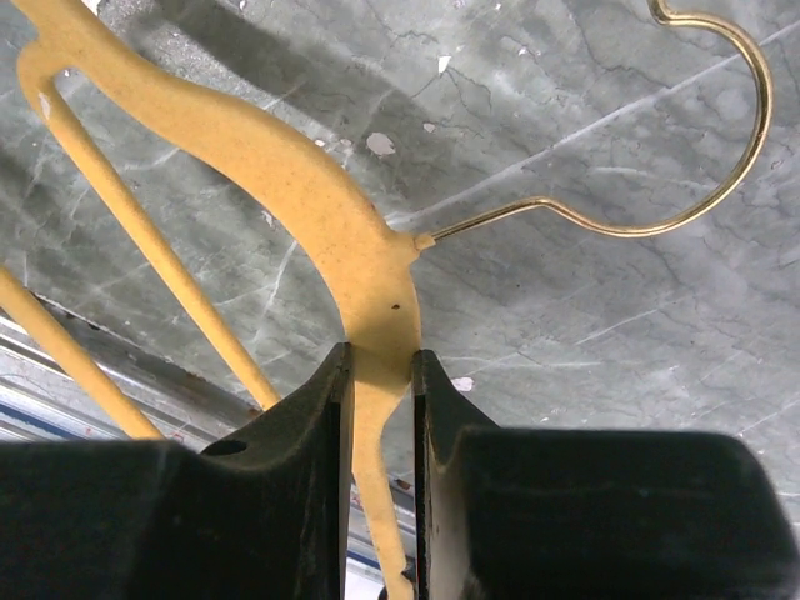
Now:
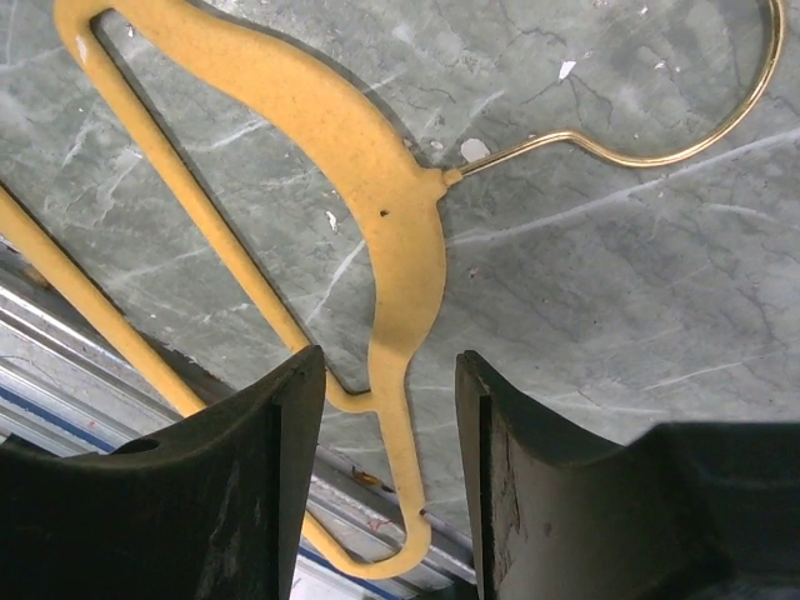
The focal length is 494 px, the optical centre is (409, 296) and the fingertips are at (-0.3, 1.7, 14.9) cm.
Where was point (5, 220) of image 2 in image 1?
out of view
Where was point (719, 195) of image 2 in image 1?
[601, 159]
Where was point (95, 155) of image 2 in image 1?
[54, 183]
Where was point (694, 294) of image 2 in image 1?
[600, 250]
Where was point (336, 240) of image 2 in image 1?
[275, 236]
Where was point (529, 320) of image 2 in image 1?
[459, 290]
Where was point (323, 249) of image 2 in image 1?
[265, 245]
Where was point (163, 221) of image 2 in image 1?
[122, 235]
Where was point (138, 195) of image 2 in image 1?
[96, 214]
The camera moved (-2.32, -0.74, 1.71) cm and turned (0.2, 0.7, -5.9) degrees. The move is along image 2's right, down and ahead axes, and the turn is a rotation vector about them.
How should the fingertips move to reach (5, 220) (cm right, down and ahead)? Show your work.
Same point in image 1: out of view, so can't triangulate
Depth ~ 15.7 cm
Right of the camera ~ -13.0 cm
Down from the camera ~ -2.4 cm
From the fingertips = (right, down, depth) - fingertips = (-13.0, -2.4, 15.7) - (-0.3, 1.7, 14.9) = (-12.7, -4.1, 0.8) cm
Between the fingers? no
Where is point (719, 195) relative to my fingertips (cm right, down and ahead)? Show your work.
Same point in image 1: (601, 159)
Lens distortion: small
Corrected for the turn = (601, 159) rotated by (-0.2, -0.7, 5.9) degrees = (607, 182)
Disparity in x = 607 - 719 = -112 px
Pixels from centre = 607 - 409 = 198 px
Depth = (focal length * move right - pixels from centre * move ahead) / disparity = (494 * (-2.32) - 198 * 1.71) / (-112) = (-1146.08 - 338.58) / (-112) = -1484.66 / (-112) = 13.3 cm
Right of the camera ~ 8.5 cm
Down from the camera ~ -2.8 cm
From the fingertips = (right, down, depth) - fingertips = (8.5, -2.8, 13.3) - (-0.3, 1.7, 14.9) = (8.8, -4.5, -1.6) cm
Between the fingers? no
